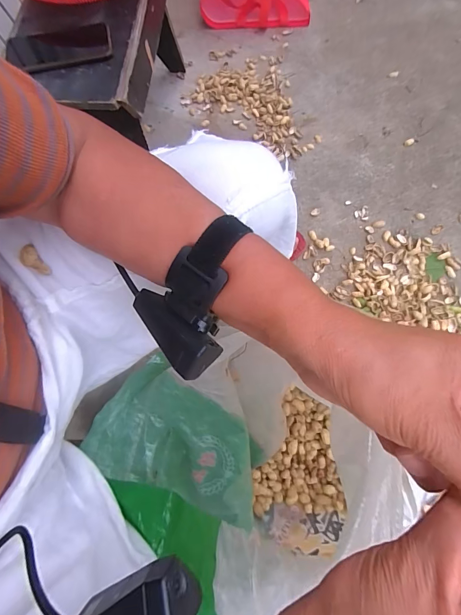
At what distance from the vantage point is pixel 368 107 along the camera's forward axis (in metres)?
0.799

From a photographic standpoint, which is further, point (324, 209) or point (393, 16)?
point (393, 16)

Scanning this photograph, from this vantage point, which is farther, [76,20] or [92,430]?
[76,20]

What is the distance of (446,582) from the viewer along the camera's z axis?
5.71 inches

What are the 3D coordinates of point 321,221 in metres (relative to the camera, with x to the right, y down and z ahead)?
(0.213, -0.210, 0.749)

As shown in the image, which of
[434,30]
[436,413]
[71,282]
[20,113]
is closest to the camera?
[436,413]

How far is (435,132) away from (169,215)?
0.894 meters

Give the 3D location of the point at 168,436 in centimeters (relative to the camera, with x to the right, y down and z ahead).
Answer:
(-8.3, 16.4, 49.3)

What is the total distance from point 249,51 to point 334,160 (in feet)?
1.511

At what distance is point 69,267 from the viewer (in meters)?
0.298

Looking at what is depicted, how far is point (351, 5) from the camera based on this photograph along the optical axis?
0.897m

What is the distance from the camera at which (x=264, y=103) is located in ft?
2.621

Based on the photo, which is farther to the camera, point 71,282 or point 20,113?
point 71,282

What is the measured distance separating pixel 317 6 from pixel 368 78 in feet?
1.037

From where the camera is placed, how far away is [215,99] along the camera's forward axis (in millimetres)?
829

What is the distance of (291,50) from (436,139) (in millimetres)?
483

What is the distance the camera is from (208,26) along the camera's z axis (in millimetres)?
929

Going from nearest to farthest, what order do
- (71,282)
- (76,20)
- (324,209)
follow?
(71,282)
(76,20)
(324,209)

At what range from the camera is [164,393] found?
0.439 metres

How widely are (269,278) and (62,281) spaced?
0.208 metres

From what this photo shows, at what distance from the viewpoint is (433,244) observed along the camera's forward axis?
2.350 feet

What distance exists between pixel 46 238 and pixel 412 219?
0.746m

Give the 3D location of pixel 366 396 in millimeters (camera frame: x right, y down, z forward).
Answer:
(66, 40, 169)
